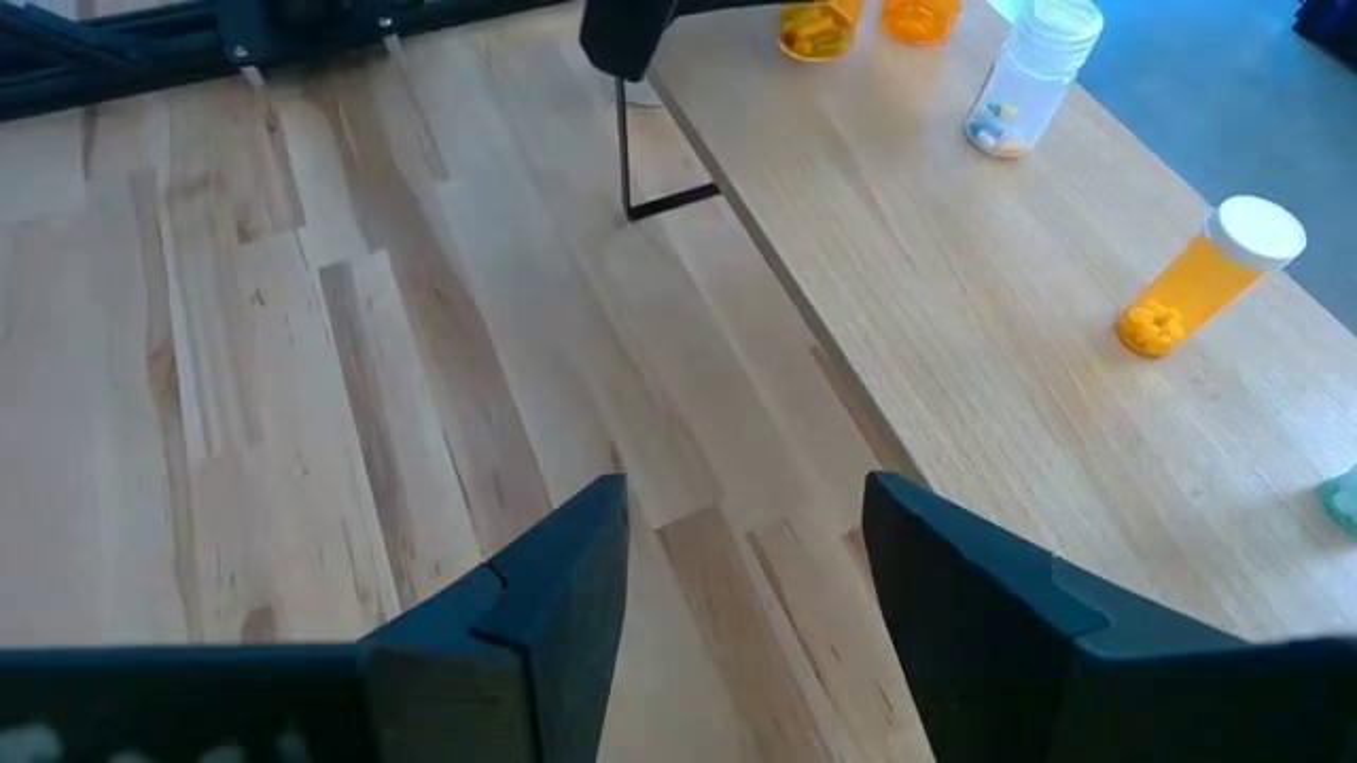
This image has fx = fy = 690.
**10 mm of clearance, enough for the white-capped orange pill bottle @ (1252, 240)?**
No

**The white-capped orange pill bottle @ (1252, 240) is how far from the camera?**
21.2 cm

